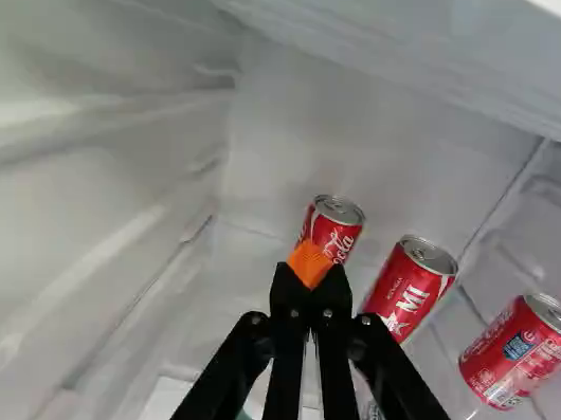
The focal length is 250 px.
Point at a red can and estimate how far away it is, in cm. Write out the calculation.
Pixel: (335, 221)
Edge pixels: (307, 214), (356, 239)
Size in pixels = √((356 − 307)² + (239 − 214)²) = 55 px
Actual size ≈ 5.2 cm
Depth = focal length × actual size / size in pixels = 250 × 5.2 / 55 = 23.6 cm
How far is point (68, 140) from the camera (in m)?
0.106
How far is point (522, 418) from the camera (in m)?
0.249
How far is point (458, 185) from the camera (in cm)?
32.6
